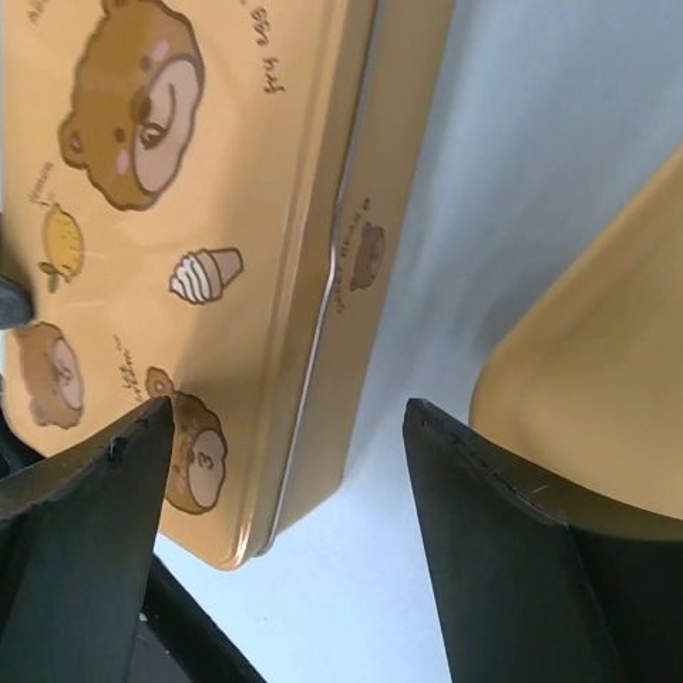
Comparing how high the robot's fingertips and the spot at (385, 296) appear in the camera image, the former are lower.
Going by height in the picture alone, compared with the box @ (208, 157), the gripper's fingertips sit lower.
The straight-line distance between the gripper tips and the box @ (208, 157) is 0.067 m.
